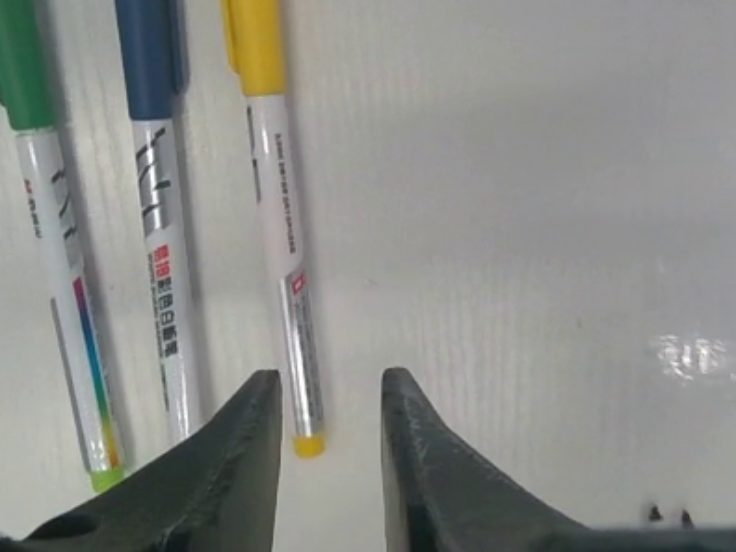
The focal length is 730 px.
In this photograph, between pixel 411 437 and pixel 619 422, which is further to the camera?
pixel 619 422

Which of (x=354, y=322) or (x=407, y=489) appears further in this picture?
(x=354, y=322)

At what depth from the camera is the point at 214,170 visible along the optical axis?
0.190m

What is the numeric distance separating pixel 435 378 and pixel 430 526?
13.8 centimetres

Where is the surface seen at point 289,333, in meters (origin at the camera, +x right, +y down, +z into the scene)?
(-0.021, 0.015, 0.195)

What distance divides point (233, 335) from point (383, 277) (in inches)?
1.77

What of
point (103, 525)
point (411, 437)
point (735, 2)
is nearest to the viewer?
point (103, 525)

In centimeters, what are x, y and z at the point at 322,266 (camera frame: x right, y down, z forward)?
(-1.2, -0.3, 19.8)

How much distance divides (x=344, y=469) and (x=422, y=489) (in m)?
0.134

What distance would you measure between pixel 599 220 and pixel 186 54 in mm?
118

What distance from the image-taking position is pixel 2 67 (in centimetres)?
17.3

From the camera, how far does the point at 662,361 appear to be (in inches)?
8.26

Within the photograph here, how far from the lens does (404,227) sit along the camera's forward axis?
0.196 m

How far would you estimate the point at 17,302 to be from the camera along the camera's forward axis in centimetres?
19.7

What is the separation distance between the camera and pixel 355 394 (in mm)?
208

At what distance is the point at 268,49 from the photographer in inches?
6.90

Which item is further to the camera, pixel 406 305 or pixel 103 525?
pixel 406 305

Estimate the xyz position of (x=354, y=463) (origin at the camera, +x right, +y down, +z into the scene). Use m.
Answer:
(-0.004, 0.055, 0.214)

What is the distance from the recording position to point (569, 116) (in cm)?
19.0

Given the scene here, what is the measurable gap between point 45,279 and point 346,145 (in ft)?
0.292

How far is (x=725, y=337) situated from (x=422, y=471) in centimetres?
15.3

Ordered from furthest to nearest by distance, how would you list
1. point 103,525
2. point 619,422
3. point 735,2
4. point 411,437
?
1. point 619,422
2. point 735,2
3. point 411,437
4. point 103,525

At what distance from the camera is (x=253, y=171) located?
19.1 cm
